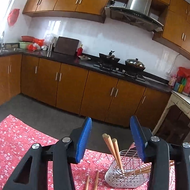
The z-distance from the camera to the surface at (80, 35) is 1.65m.
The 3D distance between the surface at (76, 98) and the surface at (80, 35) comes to 1.07m.
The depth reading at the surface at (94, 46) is 1.68m.
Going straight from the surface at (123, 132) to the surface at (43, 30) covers 2.32m.
